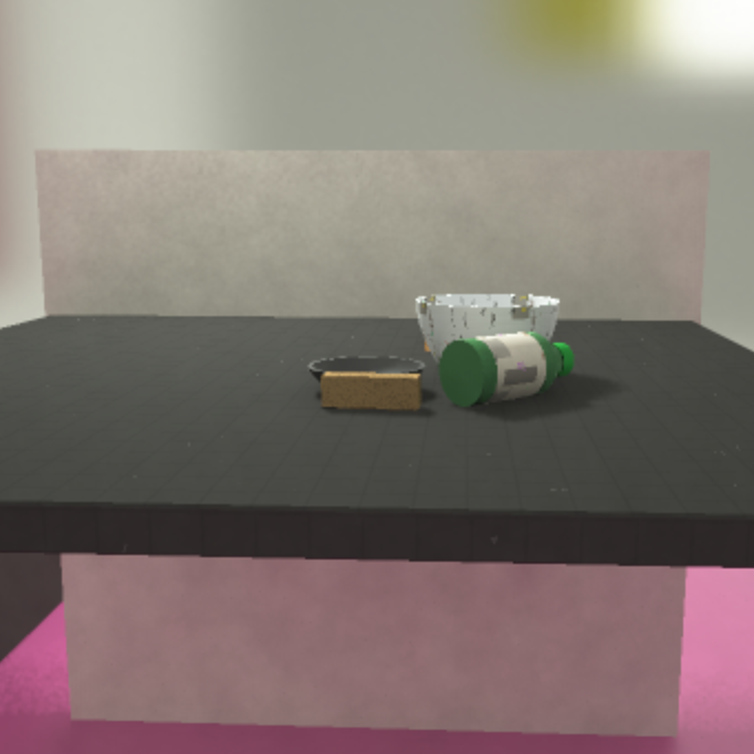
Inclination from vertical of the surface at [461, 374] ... 0°
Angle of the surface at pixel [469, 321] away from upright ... 10°
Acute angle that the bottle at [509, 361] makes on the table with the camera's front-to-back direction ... 53°
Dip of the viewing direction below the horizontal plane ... 10°
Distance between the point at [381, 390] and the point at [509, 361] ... 0.106 m
